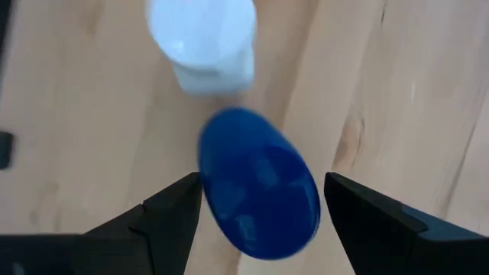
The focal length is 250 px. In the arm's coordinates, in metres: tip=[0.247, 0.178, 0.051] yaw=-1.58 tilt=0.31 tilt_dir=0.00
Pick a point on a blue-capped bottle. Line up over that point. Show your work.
Blue-capped bottle: at (258, 193)
Going straight down, the gripper lands at: (267, 180)
Gap right in the image: about -0.005 m
Gap up in the image: about 0.001 m
Image right, in the arm's axes = (cos(yaw), sin(yaw)) = (cos(-1.58), sin(-1.58)) = (-0.009, -1.000)
Image up, in the arm's axes = (-sin(yaw), cos(yaw)) = (1.000, -0.009)
Move = gap right * image right + gap up * image up = -0.005 * (-0.009, -1.000) + 0.001 * (1.000, -0.009) = (0.001, 0.005) m
Goal = tip + move = (0.247, 0.178) + (0.001, 0.005) = (0.248, 0.183) m
Length of the move = sqrt(0.001^2 + 0.005^2) = 0.005 m
Already lined up (within 0.02 m)? 0.005 < 0.02, so yes
